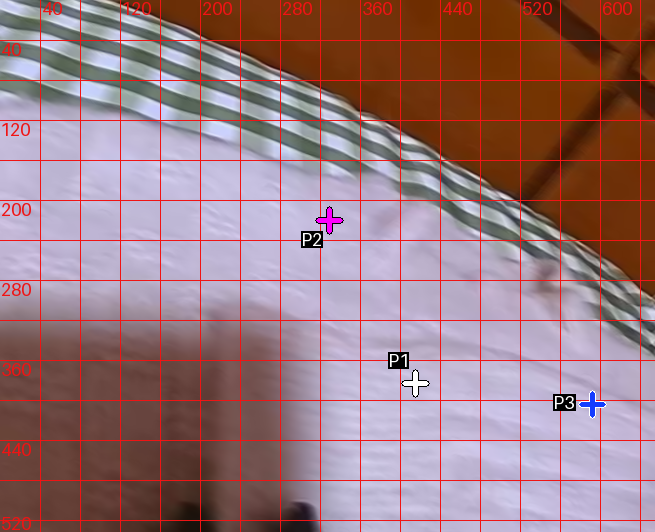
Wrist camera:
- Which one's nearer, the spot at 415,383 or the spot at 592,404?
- The spot at 415,383.
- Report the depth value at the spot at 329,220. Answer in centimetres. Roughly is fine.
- 22cm.
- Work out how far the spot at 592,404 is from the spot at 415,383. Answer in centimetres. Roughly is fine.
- 10cm.
